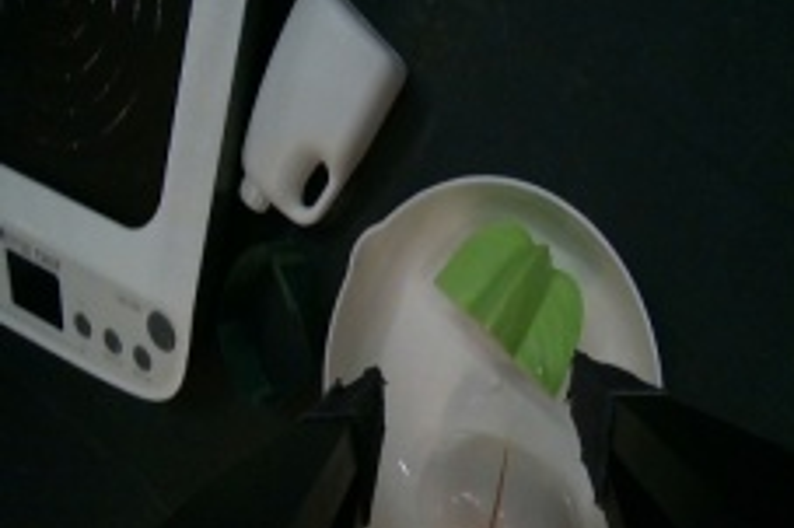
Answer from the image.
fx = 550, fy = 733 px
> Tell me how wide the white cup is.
4.3 cm wide.
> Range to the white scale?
20.8 cm.
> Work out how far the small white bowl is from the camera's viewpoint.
I'd estimate 21.4 cm.
